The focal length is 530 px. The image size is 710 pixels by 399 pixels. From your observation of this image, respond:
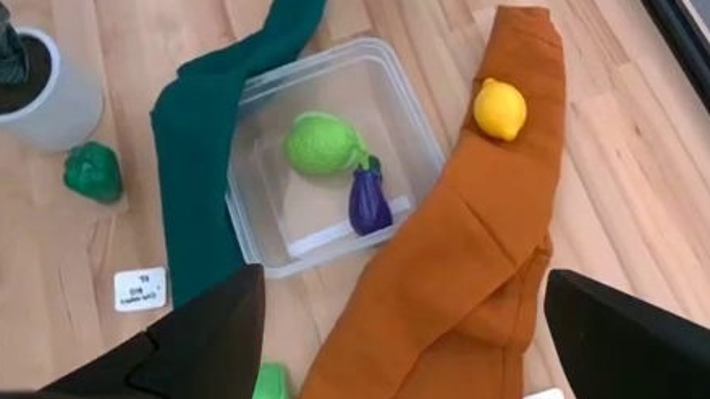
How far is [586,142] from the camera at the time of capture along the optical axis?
1.550ft

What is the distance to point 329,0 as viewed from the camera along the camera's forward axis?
0.54m

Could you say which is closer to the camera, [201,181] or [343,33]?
[201,181]

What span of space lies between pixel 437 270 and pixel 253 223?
0.583 feet

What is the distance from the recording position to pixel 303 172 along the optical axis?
1.516 feet

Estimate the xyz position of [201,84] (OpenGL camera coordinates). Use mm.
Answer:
(-130, 97, -441)

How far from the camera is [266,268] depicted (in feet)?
1.34

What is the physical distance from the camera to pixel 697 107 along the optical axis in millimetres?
474

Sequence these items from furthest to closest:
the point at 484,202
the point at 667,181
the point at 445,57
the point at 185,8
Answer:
the point at 185,8, the point at 445,57, the point at 667,181, the point at 484,202

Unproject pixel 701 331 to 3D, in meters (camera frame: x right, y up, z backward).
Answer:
(0.052, -0.020, -0.078)

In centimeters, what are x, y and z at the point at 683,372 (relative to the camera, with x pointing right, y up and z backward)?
(4.5, -2.4, -7.1)

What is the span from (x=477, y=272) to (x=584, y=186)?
14.4cm

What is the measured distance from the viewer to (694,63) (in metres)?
0.47

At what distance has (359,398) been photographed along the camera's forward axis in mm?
405

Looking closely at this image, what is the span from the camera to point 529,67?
476 mm

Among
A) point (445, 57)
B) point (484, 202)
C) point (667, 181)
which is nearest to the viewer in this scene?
point (484, 202)

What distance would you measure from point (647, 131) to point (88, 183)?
49.8cm

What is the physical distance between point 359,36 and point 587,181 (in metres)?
0.26

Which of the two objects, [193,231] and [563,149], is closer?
[193,231]

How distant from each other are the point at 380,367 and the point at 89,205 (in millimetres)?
313

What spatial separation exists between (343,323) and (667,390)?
0.34 meters

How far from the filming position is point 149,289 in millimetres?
463
